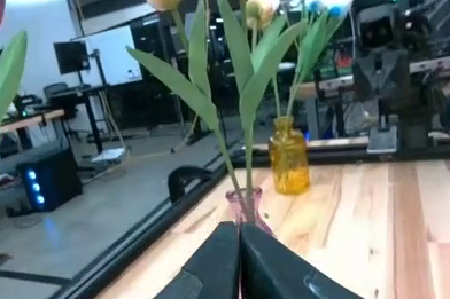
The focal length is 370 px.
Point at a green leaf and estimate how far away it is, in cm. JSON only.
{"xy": [158, 68], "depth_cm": 30.1}
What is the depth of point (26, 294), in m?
2.176
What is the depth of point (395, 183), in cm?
59.8
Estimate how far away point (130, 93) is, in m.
5.679
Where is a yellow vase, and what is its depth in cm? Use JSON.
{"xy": [288, 155], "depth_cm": 62.5}
